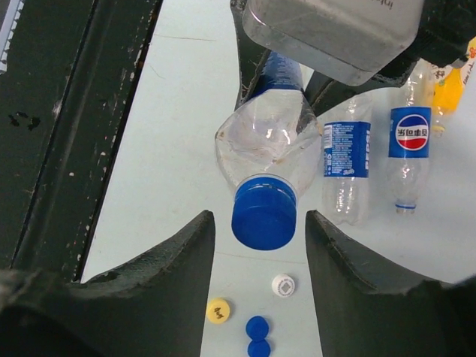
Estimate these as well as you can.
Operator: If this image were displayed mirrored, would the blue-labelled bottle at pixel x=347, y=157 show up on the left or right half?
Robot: left
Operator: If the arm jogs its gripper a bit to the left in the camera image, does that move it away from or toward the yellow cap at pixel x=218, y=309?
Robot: toward
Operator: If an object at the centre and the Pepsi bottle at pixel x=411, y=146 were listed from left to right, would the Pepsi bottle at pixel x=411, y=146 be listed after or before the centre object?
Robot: after
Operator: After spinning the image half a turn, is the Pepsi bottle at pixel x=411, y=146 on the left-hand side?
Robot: yes
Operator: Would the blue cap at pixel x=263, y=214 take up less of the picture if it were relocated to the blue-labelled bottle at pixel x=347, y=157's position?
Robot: yes
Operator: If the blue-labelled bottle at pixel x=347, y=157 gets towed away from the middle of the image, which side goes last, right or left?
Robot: left
